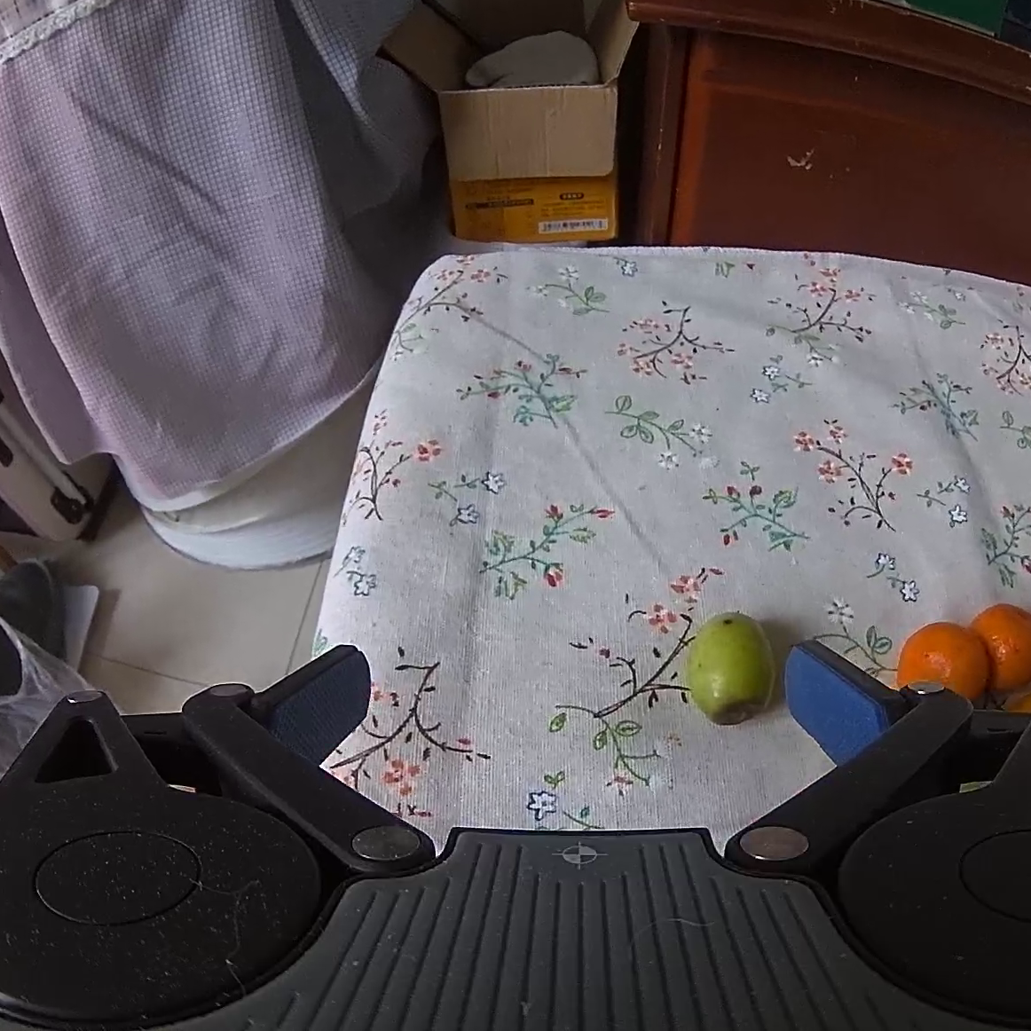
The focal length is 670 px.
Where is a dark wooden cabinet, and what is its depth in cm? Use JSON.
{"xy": [936, 144], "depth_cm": 28.7}
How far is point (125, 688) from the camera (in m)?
0.515
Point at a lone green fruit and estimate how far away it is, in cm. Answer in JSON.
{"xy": [729, 665], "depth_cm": 19.1}
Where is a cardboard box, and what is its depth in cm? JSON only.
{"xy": [532, 135], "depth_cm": 41.8}
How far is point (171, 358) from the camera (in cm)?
41.4
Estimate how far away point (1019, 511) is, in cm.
25.8
